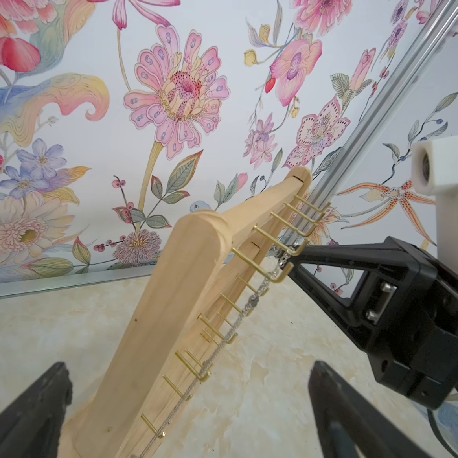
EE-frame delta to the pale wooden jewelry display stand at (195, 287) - 0.1 in right / 0.5 in up / 1.2 in forward
